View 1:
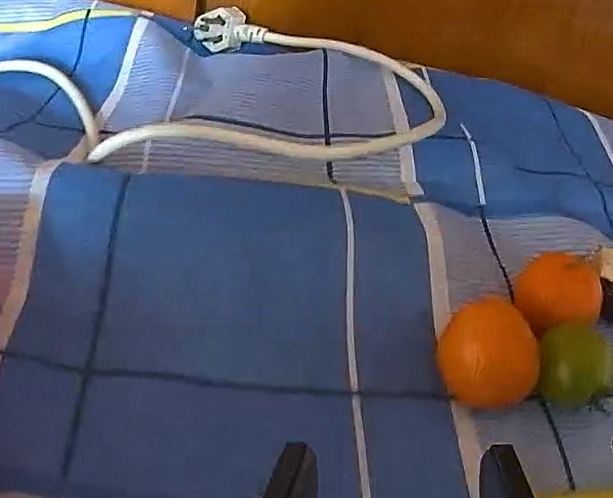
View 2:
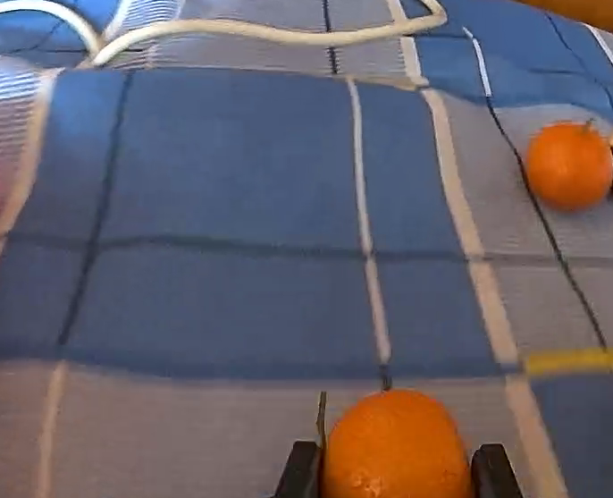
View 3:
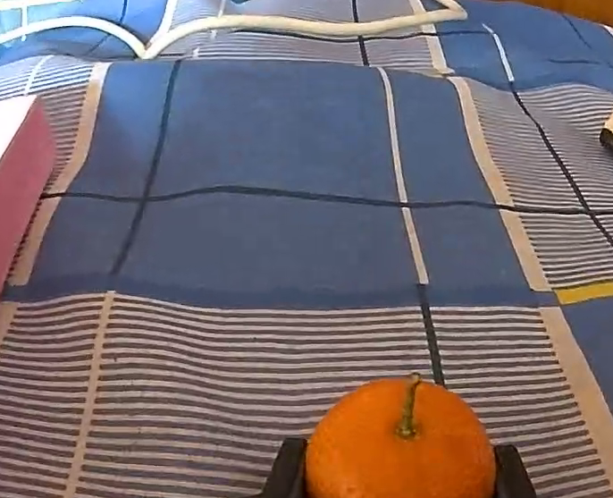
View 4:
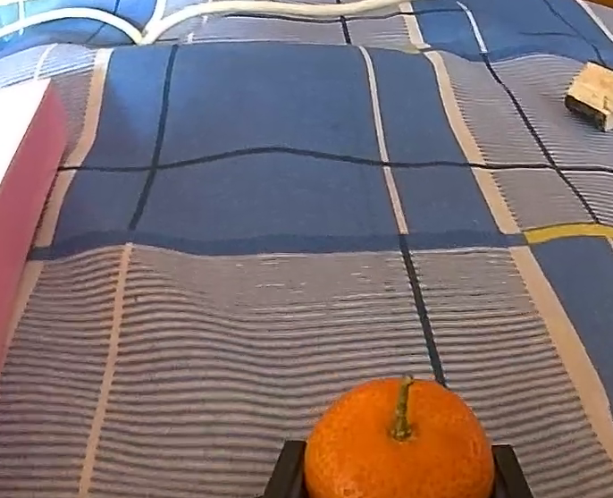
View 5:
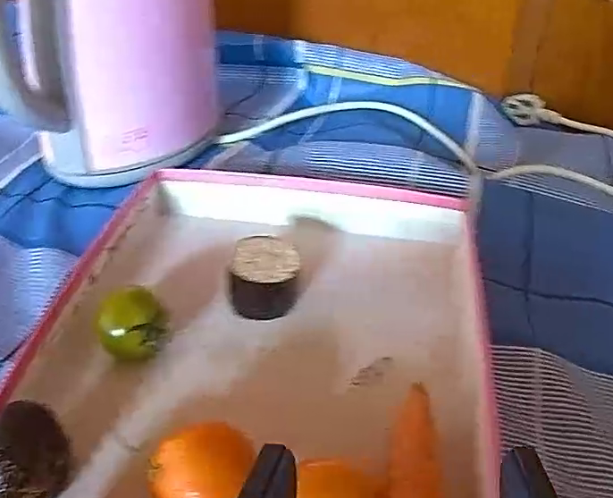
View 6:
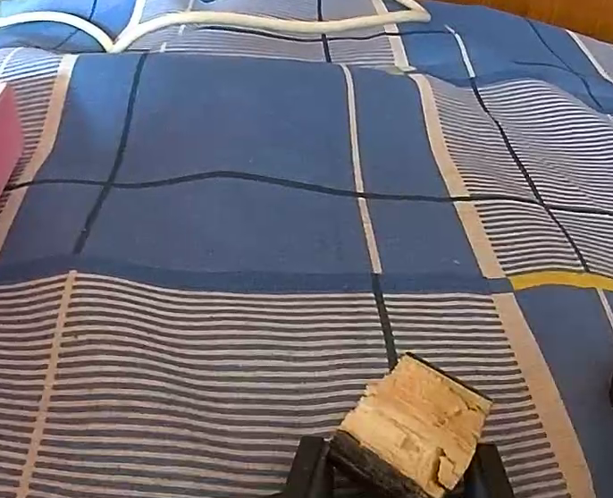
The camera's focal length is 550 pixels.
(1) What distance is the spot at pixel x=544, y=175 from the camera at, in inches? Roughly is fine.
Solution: 9 inches
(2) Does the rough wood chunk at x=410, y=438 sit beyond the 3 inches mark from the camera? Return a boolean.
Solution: true
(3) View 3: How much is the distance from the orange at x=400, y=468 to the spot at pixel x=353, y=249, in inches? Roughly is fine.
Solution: 4 inches
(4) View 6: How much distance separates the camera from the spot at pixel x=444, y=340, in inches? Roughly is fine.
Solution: 6 inches
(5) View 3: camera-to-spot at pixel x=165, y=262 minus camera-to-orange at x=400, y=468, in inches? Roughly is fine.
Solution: 3 inches
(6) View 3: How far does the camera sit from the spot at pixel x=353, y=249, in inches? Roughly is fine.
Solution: 7 inches
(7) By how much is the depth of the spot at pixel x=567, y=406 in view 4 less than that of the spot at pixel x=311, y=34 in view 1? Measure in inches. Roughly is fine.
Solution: 10 inches
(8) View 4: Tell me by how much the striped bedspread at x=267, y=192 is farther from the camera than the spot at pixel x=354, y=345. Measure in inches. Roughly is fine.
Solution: 2 inches
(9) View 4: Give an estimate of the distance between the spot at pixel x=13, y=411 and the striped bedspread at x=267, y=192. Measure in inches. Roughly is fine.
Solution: 5 inches
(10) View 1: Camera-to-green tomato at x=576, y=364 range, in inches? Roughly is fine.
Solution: 7 inches
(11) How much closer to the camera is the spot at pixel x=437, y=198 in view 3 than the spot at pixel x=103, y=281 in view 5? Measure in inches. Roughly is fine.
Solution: 3 inches
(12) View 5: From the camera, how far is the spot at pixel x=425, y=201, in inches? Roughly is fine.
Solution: 12 inches
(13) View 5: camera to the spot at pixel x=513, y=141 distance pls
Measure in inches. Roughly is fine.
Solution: 17 inches
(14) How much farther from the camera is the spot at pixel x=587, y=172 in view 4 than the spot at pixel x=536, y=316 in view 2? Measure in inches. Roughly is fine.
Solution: 2 inches
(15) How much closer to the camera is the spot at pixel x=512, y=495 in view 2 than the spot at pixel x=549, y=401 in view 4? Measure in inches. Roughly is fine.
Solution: 2 inches
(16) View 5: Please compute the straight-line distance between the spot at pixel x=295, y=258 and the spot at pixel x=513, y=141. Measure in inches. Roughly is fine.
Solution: 11 inches
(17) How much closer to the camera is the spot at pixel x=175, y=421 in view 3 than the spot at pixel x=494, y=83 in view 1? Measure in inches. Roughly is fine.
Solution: 9 inches
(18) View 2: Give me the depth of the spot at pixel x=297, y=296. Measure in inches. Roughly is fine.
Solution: 7 inches
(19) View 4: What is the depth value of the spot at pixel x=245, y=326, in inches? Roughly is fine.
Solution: 6 inches
